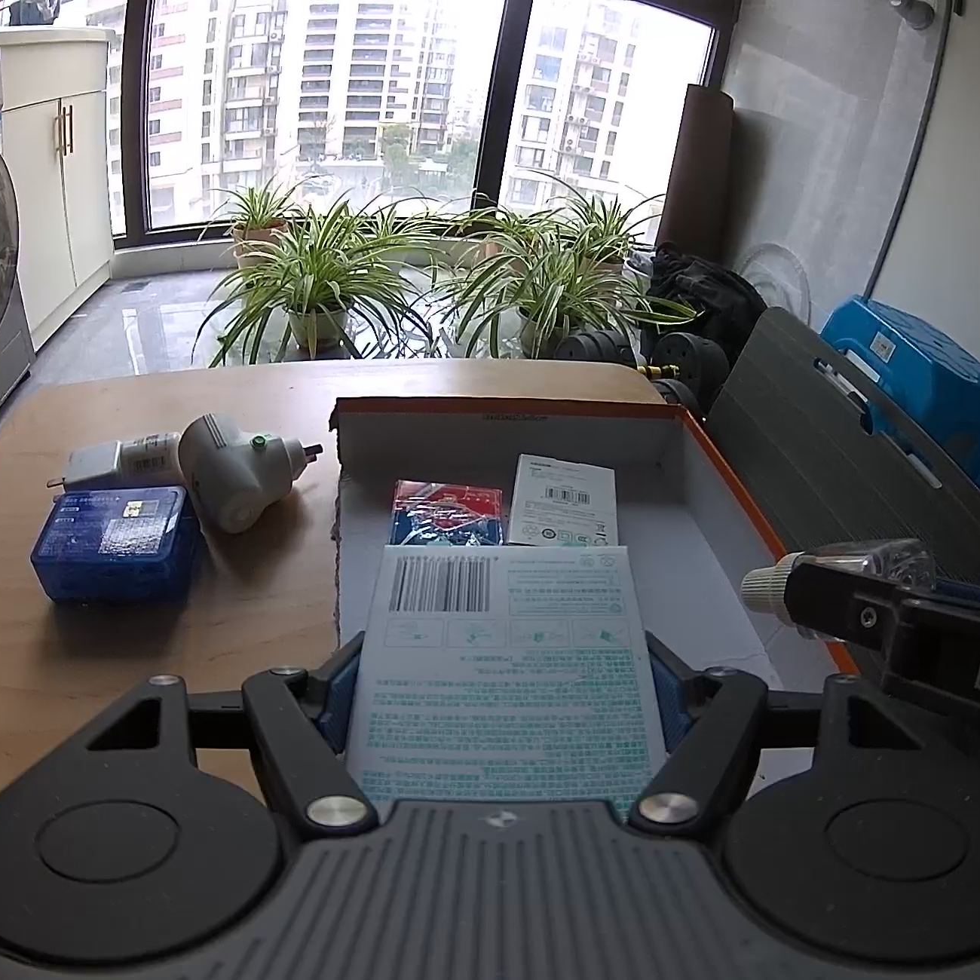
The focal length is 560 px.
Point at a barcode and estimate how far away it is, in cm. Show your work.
Location: (442, 584)
Edge pixels: (392, 583), (489, 583)
Span in pixels = 489 − 392 = 97 px
Physical span ≈ 2.5 cm
Distance from the camera = focal length × physical span / span in pixels = 560 × 2.5 / 97 = 14.4 cm
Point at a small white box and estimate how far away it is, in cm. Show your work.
Location: (565, 500)
Edge pixels: (512, 498), (616, 507)
Span in pixels = √((616 − 512)² + (507 − 498)²) = 104 px
Physical span ≈ 5.7 cm
Distance from the camera = focal length × physical span / span in pixels = 560 × 5.7 / 104 = 30.7 cm
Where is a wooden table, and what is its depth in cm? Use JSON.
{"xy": [56, 679], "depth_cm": 20.2}
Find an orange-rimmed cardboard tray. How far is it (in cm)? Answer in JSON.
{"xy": [735, 483], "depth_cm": 31.3}
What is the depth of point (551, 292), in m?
1.014
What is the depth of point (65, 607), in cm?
23.1
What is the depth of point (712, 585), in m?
0.314
